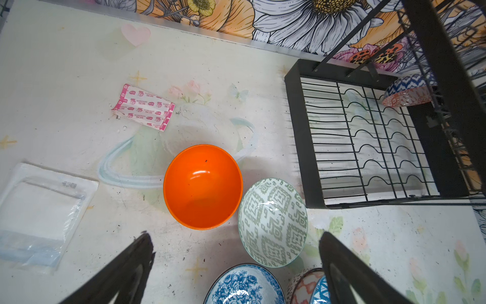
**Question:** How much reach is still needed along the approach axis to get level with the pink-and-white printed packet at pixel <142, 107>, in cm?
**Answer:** ~24 centimeters

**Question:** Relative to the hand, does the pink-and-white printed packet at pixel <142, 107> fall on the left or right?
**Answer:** left

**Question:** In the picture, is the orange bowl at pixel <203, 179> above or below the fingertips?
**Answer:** above

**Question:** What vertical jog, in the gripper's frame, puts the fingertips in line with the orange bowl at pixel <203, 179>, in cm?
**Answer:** 9 centimeters down

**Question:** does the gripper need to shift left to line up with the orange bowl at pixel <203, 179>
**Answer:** yes

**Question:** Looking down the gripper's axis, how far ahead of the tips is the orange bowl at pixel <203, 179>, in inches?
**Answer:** ~7 inches

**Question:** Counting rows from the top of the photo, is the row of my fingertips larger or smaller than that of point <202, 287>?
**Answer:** smaller

